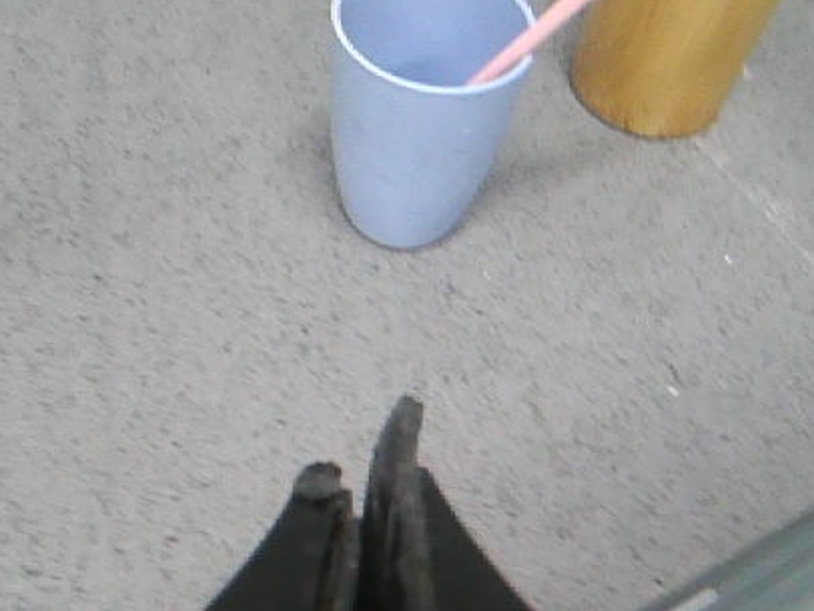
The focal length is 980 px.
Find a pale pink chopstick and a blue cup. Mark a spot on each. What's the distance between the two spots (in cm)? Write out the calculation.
Pale pink chopstick: pixel (498, 65), depth ~ 36.1 cm
Blue cup: pixel (422, 21), depth ~ 40.9 cm
Gap in the image plane ~ 4.0 cm
Depth gap = 40.9 - 36.1 = 4.8 cm
Total distance = sqrt(gap in the image plane**2 + depth gap**2) = sqrt(4.0**2 + 4.8**2) = 6.2 cm
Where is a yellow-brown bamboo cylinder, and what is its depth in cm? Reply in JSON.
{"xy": [670, 35], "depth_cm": 45.1}
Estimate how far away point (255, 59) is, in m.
0.51
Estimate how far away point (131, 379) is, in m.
0.39
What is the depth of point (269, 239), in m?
0.44
